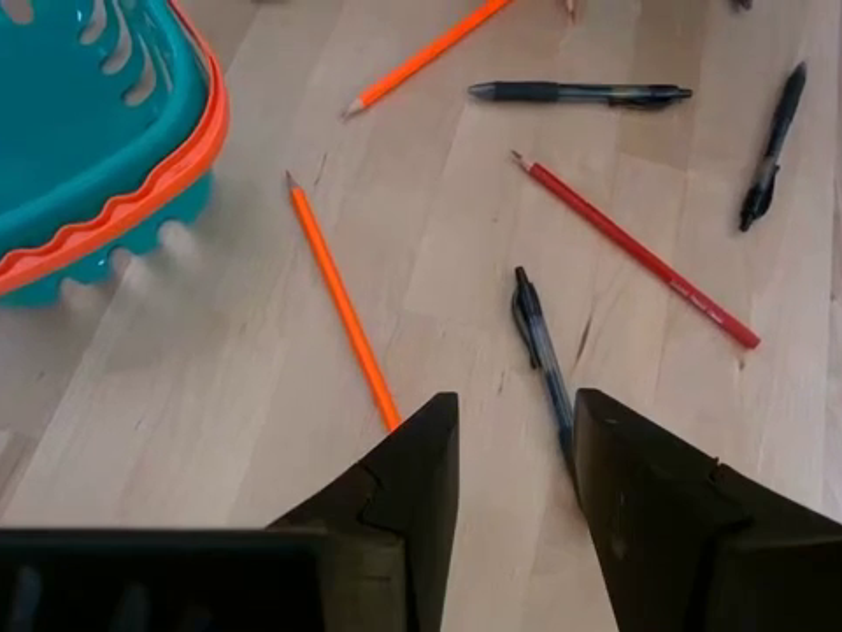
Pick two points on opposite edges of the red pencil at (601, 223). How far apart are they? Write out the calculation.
Physical size ≈ 17.4 cm
Endpoints: (512, 152), (756, 345)
Apparent size = sqrt((756 - 512)^2 + (345 - 152)^2) = 311 px
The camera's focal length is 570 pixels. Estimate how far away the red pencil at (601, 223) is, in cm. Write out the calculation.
Distance = focal length * physical size / apparent size = 570 * 17.4 / 311 = 31.9 cm
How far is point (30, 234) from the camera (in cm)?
20.5
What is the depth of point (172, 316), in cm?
28.7
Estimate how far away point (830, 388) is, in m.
0.308
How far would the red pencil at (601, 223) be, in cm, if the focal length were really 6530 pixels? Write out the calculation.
Distance = focal length * physical size / apparent size = 6530 * 17.4 / 311 = 365.3 cm
